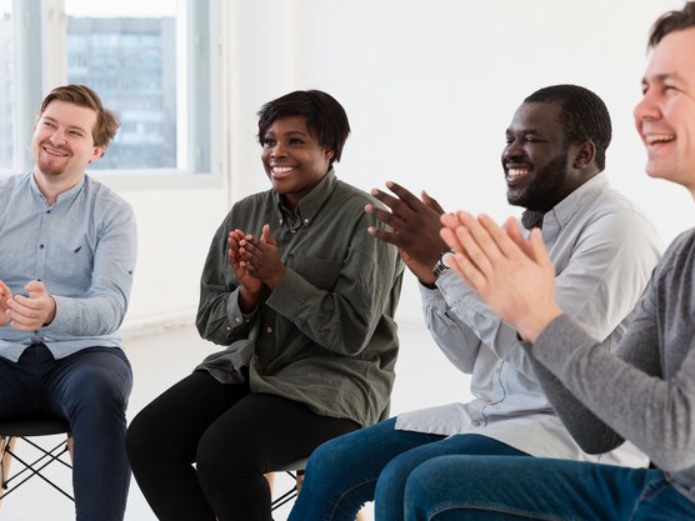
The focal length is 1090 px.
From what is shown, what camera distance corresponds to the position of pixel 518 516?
5.61ft

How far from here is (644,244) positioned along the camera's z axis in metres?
2.06

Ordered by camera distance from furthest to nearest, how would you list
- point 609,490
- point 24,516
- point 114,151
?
point 114,151 → point 24,516 → point 609,490

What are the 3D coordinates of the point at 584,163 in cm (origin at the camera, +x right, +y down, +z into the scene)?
(49, -20, 223)

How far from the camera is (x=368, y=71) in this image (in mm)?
7086

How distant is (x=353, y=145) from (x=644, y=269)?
17.1 feet

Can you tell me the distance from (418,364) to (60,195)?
302 cm

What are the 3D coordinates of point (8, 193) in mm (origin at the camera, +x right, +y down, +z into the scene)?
(-948, -189, 3038)

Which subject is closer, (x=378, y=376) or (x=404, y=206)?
(x=404, y=206)

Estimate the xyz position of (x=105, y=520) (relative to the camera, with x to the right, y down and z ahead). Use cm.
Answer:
(-56, 61, 254)

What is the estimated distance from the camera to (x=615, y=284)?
2.01 meters

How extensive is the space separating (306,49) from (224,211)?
1218 mm

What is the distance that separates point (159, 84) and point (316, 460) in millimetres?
4808

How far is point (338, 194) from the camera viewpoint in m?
2.72

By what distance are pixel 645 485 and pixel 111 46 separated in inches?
203

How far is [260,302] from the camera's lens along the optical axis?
8.82 ft

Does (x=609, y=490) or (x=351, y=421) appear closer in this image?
(x=609, y=490)

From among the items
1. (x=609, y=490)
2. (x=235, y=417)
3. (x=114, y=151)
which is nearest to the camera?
(x=609, y=490)

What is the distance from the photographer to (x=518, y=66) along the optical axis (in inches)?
269

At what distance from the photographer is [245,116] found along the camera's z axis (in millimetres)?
7056

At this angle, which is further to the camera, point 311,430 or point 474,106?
point 474,106

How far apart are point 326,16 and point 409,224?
5.21 m

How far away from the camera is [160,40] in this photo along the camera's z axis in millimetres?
6598
